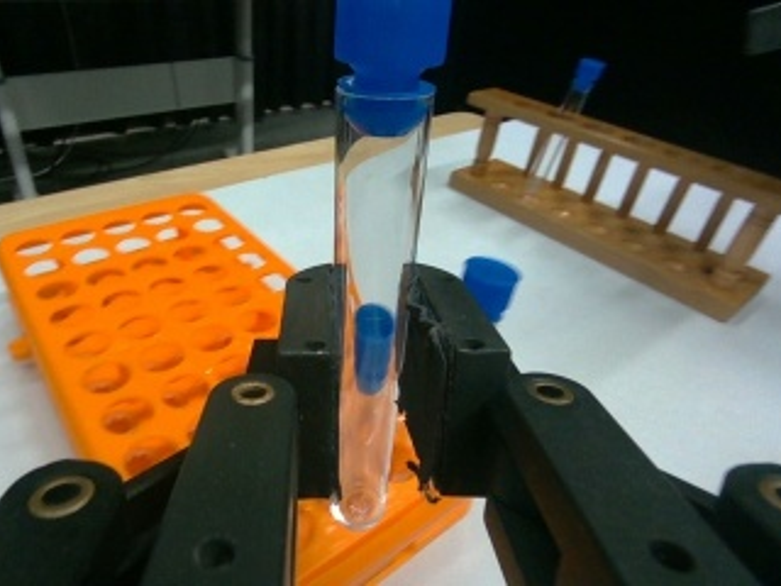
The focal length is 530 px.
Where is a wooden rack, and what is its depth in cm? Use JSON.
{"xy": [699, 274], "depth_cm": 36.6}
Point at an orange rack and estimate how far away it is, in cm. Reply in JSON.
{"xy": [145, 284], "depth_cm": 25.7}
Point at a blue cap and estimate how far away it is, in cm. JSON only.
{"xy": [489, 274], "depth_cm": 15.3}
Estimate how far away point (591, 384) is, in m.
0.291
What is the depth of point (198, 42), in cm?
205.6
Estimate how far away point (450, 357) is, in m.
0.075
